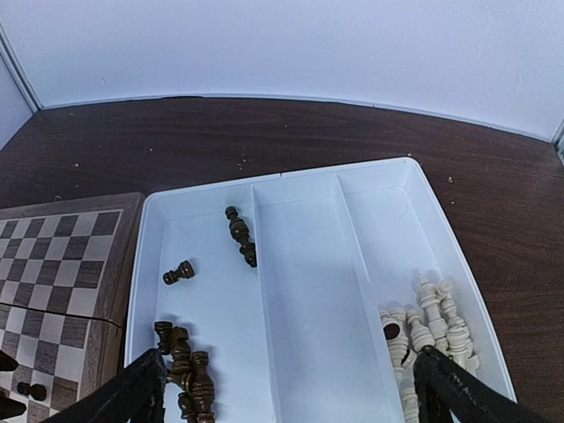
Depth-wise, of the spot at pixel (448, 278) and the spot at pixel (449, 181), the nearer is the spot at pixel (448, 278).
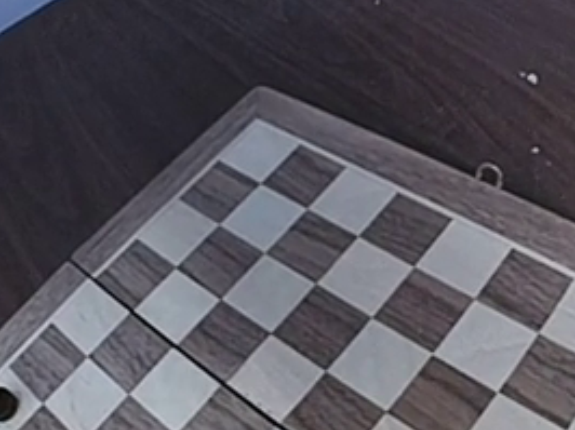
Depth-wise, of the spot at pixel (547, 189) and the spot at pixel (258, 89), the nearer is the spot at pixel (547, 189).
